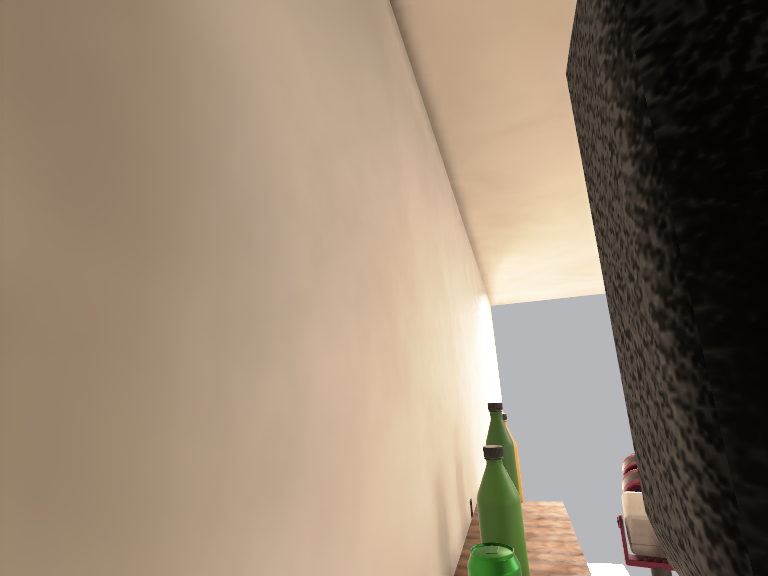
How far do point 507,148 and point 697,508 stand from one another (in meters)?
1.35

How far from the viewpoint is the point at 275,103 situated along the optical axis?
312 mm

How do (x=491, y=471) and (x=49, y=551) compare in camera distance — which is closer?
(x=49, y=551)

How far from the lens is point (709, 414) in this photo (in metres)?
0.16

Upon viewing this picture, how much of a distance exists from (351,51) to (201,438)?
48.2cm

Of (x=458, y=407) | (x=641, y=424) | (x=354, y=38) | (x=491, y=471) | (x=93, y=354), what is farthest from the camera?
(x=458, y=407)

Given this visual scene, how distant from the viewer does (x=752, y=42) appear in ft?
0.51

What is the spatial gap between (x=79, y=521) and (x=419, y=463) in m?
0.51

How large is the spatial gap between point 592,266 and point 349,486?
2.97m

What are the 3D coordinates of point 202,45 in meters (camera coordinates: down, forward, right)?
(-0.132, 0.237, -0.099)

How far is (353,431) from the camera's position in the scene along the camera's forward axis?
0.38 meters

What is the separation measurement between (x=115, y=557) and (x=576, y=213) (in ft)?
6.88

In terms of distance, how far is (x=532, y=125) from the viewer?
4.139 ft

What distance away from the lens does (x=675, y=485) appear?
0.18 metres

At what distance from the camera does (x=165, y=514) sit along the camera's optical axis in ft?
0.57

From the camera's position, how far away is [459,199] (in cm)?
173.5

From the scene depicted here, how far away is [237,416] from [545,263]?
2794 mm

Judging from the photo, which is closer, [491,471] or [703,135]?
[703,135]

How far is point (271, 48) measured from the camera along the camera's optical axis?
317mm

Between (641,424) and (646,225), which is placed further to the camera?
(641,424)

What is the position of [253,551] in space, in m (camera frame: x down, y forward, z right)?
(0.136, 0.225, -0.067)

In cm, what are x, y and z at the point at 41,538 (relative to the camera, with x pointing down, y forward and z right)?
(7.4, 12.9, -10.2)

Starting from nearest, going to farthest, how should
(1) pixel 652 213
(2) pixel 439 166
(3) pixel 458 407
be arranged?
(1) pixel 652 213, (3) pixel 458 407, (2) pixel 439 166
